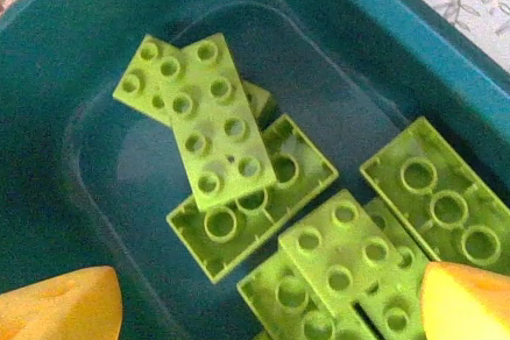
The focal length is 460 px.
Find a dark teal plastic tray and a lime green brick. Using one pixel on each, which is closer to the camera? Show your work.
Dark teal plastic tray: at (54, 179), depth ≈ 20.6 cm
Lime green brick: at (221, 234), depth ≈ 17.8 cm
Compare the depths: 17.8 < 20.6
Answer: lime green brick
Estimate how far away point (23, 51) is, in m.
0.174
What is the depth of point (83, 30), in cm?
18.7
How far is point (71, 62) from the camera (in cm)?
19.3
